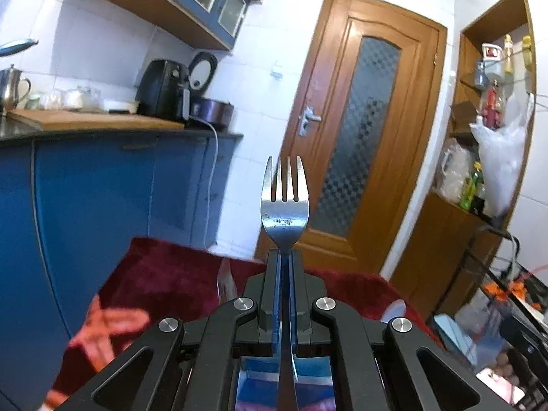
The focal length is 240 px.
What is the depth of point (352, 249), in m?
1.506
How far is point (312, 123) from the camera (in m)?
1.379
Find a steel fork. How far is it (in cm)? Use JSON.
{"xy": [284, 219], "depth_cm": 11.9}
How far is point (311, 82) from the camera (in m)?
1.329
